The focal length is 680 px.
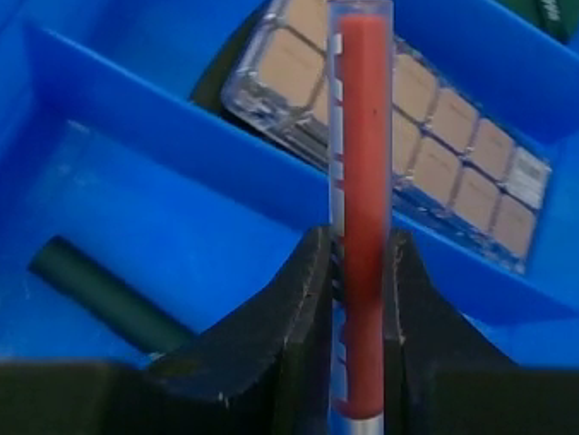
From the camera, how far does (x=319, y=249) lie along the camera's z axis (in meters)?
0.13

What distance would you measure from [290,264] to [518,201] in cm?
15.6

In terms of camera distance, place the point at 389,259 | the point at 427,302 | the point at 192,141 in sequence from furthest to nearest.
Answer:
the point at 192,141
the point at 389,259
the point at 427,302

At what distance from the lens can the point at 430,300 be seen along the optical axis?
101 mm

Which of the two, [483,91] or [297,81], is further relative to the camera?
[483,91]

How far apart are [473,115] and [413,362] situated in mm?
182

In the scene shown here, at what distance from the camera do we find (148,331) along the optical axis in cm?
21.2

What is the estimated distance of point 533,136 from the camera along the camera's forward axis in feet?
0.89

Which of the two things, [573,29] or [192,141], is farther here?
[573,29]

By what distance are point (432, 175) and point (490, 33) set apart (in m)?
0.06

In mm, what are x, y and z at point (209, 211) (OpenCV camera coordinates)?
(-26, -2, 233)

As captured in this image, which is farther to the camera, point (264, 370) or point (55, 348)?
point (55, 348)

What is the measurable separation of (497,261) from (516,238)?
0.01 m

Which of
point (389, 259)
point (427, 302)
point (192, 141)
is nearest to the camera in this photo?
point (427, 302)

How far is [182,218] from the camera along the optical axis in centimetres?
23.0

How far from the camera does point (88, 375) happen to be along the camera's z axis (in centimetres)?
3.9

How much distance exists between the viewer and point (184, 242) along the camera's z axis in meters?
0.23

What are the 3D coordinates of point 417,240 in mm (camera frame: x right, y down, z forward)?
(38, 7, 198)

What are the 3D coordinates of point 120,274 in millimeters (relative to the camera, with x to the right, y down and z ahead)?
(-52, 17, 221)

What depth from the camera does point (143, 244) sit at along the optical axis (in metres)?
0.23

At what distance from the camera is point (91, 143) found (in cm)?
22.7

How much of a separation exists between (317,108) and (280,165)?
2.8 cm

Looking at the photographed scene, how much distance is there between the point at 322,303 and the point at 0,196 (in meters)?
0.14
